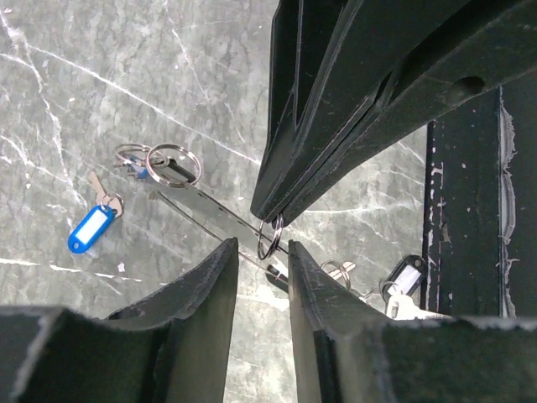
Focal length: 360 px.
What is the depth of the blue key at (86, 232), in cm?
30.5
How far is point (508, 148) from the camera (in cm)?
32.9
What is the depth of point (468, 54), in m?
0.079
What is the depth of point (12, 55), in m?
0.372
